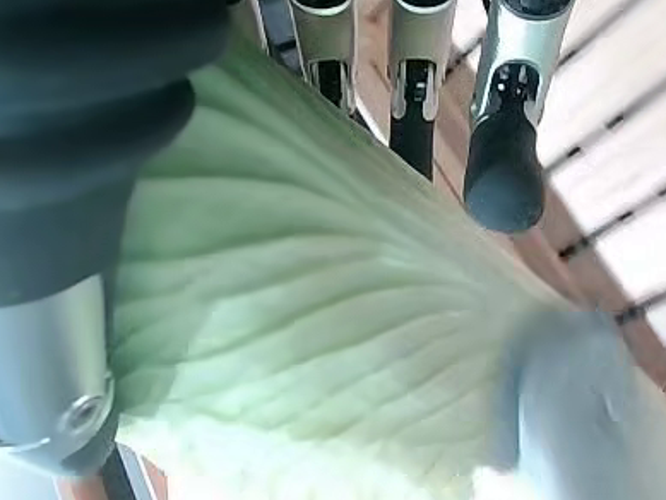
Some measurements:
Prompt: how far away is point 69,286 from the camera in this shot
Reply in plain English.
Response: Around 2.9 inches.

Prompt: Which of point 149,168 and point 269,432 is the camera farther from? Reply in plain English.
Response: My answer is point 269,432.

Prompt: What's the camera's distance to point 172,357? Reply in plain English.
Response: Approximately 4.0 inches.

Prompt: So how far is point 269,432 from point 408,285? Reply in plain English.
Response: About 1.6 inches.

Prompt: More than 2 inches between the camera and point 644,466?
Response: Yes

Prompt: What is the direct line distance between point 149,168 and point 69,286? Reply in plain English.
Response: Around 0.9 inches.

